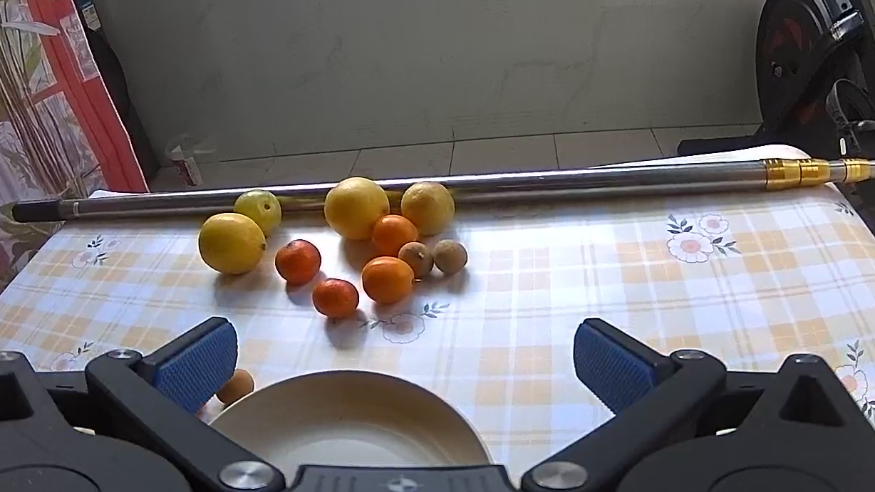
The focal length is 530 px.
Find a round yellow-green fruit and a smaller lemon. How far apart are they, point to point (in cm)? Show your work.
Round yellow-green fruit: pixel (427, 205), depth: about 45.0 cm
Smaller lemon: pixel (257, 205), depth: about 49.9 cm
Offset in the image plane: about 16.0 cm
Depth offset = 49.9 - 45.0 = 4.9 cm
Straight-line distance = sqrt(offset in the image plane^2 + depth offset^2) = sqrt(16.0^2 + 4.9^2) = 16.7 cm
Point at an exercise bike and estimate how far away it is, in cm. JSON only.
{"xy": [824, 70], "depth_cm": 80.7}
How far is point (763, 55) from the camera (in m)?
1.09
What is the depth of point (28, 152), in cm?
84.2
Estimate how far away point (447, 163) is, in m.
1.51
